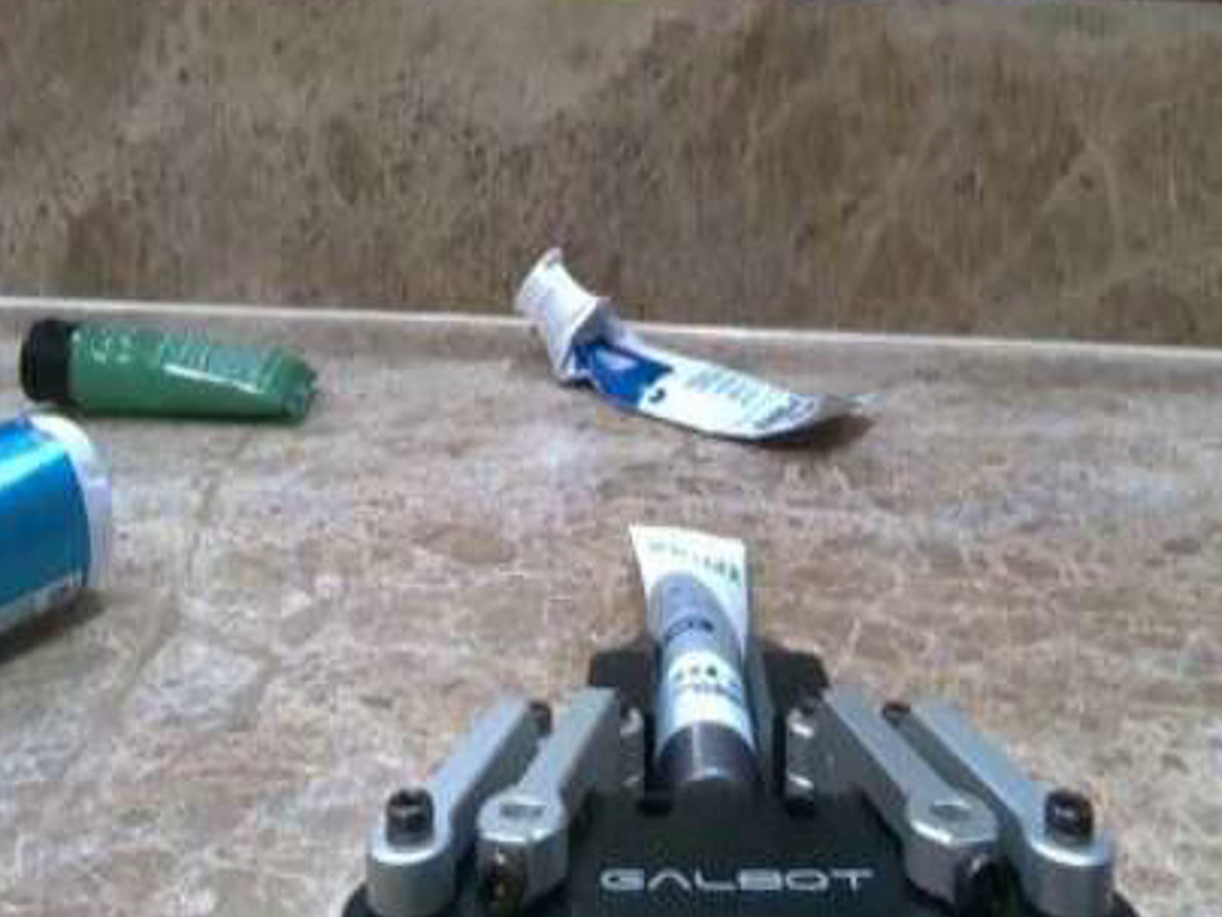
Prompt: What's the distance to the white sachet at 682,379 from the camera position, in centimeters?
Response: Around 39.4 cm.

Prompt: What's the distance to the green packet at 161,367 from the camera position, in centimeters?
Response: Around 35.3 cm.

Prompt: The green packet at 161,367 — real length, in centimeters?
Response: 10.2 cm.

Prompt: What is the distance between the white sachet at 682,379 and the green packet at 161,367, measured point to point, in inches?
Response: Straight line: 7.6 in.

